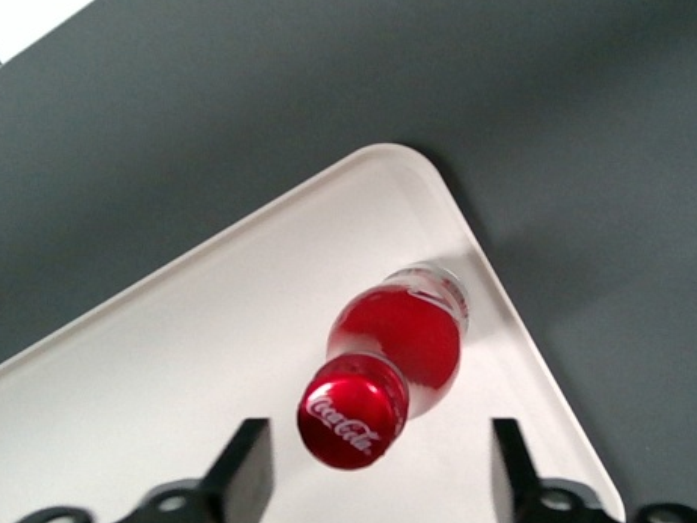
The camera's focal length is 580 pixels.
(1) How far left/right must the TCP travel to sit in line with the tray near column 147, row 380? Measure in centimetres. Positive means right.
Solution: -14.8
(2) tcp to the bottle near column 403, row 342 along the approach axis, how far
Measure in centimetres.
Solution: 5.7
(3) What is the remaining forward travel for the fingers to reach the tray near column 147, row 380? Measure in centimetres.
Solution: 18.5
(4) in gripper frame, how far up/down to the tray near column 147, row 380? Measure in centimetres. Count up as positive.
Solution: -5.2
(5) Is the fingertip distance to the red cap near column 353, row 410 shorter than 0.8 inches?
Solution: Yes
